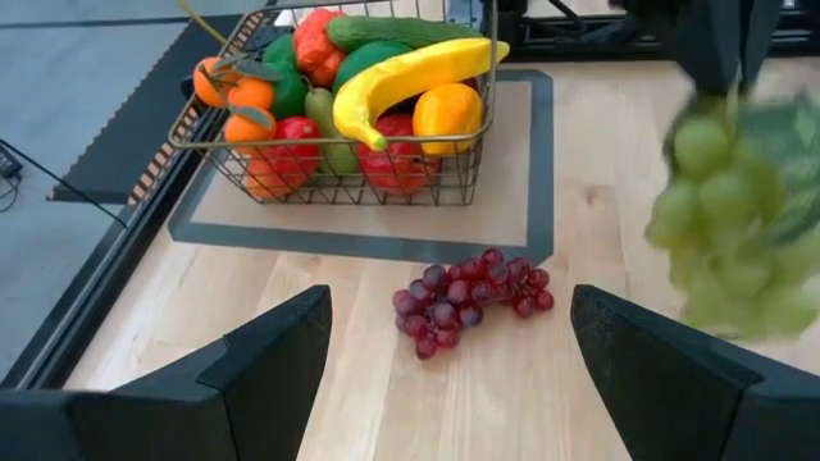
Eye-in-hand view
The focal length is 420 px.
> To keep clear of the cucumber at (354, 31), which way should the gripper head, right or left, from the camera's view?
right
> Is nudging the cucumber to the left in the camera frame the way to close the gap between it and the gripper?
no
